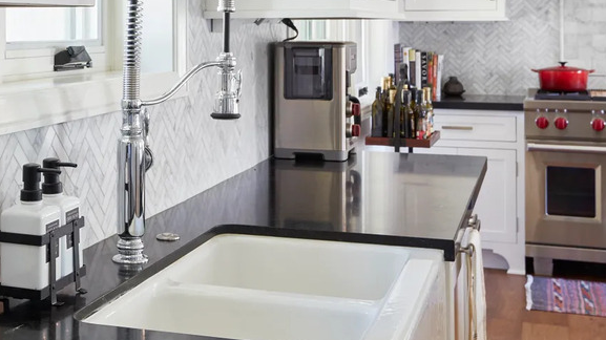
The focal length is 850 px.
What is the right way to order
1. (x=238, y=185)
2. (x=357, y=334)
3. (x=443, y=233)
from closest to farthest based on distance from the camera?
(x=357, y=334) < (x=443, y=233) < (x=238, y=185)

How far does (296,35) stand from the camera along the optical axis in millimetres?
2993

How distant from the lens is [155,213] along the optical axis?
81.2 inches

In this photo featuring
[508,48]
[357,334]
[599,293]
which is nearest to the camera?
[357,334]

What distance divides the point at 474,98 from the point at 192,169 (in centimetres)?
300

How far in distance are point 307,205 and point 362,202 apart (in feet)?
0.49

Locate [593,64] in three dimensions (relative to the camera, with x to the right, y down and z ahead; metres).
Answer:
(1.73, -0.63, 5.06)

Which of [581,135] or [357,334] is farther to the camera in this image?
[581,135]

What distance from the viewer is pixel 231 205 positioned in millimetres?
2149

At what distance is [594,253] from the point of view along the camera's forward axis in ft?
14.8

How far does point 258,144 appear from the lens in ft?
9.16

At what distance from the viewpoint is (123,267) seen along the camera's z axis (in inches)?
63.1

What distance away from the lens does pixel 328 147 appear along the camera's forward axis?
2811 mm

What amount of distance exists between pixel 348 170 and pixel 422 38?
9.44ft

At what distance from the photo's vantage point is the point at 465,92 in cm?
531

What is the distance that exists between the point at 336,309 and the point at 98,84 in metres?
0.68

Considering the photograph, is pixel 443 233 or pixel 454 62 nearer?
pixel 443 233

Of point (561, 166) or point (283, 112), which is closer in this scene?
point (283, 112)

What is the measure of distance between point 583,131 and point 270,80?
2250 mm

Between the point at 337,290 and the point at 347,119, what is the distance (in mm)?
1074

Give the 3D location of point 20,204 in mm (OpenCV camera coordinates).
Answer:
(-451, 54, 1358)

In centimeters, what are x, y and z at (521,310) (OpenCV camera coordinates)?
(105, 67, 408)

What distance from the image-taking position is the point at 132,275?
154cm
